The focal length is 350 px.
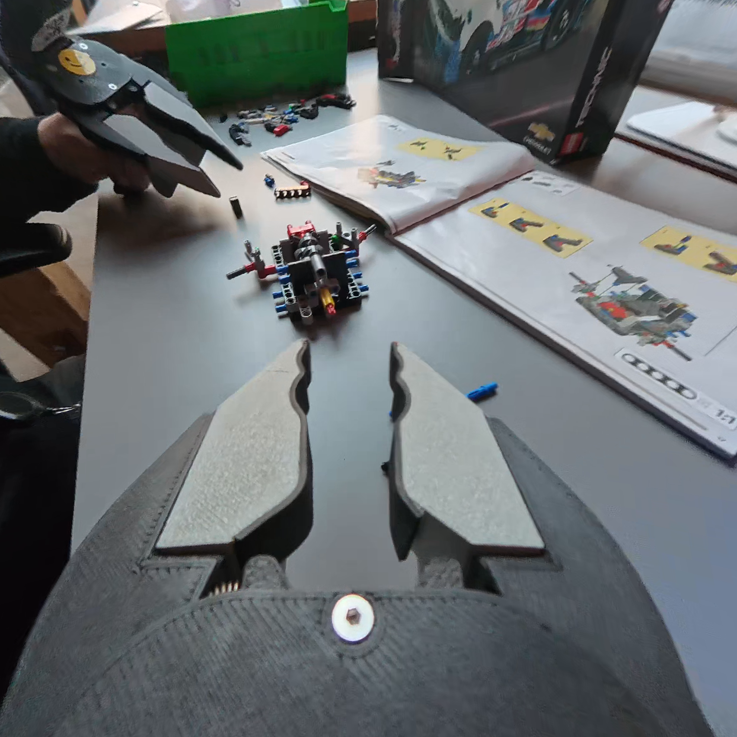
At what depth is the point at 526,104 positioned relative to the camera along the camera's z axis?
1.333 ft

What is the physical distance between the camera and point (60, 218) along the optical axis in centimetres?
182.4

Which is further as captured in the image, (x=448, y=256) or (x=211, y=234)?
(x=211, y=234)

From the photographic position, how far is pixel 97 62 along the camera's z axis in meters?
0.302

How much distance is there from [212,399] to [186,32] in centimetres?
61.2

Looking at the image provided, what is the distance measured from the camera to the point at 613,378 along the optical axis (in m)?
0.208

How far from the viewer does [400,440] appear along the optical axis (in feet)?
0.286

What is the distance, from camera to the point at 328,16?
21.70 inches

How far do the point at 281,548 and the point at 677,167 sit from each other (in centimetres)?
50.9

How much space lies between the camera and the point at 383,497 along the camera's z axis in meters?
0.172

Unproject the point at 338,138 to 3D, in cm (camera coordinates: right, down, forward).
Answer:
(-4.3, -30.4, 47.2)

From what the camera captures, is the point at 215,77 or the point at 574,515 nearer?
the point at 574,515

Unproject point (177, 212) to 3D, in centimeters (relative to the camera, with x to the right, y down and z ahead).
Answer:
(-20.6, -16.5, 36.8)

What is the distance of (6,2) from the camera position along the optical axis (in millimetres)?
248

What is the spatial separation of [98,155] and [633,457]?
490 millimetres

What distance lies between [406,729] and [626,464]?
0.187 meters

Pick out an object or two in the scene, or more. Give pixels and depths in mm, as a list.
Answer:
- part-built chassis (316, 273): 231 mm
- open instruction booklet (498, 242): 299 mm

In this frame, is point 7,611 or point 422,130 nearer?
point 7,611
